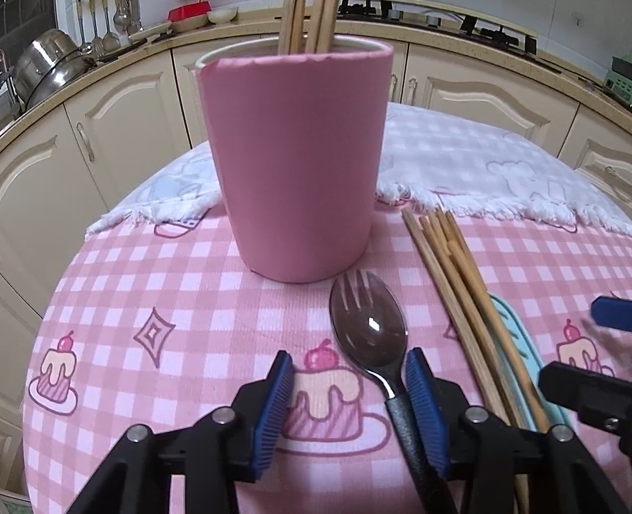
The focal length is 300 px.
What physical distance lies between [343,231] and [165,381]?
0.112 metres

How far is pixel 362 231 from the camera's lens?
15.4 centimetres

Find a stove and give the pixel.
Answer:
(443, 13)

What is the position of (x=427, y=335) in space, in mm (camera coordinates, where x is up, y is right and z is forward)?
(-37, 53, 134)

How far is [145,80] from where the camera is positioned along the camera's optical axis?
778mm

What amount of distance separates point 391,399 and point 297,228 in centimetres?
8.2

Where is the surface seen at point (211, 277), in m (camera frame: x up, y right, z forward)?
(-0.011, -0.059, 0.162)

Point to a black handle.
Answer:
[417,441]

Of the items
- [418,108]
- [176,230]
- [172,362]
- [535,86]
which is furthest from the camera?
[535,86]

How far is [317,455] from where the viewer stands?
10.0 cm

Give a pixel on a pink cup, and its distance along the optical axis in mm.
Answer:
(296, 160), 105 mm

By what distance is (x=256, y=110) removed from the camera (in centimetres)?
9.0

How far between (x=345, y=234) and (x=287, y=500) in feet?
0.394

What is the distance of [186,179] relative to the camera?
22.6 cm

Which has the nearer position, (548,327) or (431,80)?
(548,327)

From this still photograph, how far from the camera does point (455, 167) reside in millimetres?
228

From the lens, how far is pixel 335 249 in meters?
0.146

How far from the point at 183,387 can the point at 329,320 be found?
77 millimetres

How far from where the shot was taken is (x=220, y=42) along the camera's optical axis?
72.4 centimetres

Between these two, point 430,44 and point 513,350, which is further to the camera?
point 430,44
